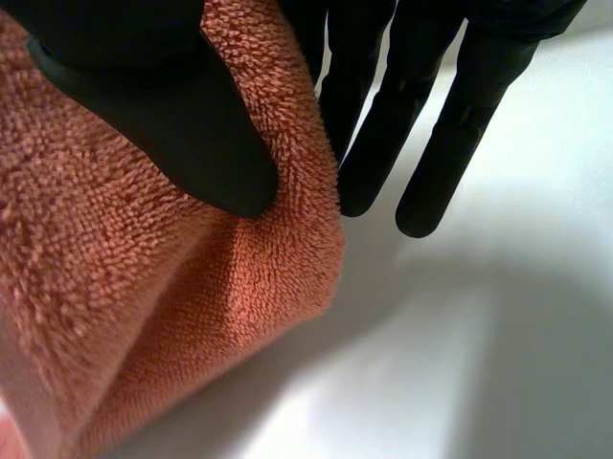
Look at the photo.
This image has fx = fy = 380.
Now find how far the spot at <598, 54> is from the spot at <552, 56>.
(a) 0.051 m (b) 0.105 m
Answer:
a
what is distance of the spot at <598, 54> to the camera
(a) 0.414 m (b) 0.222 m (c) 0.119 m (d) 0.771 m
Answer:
a
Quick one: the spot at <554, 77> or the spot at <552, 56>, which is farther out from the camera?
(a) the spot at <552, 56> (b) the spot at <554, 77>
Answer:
a
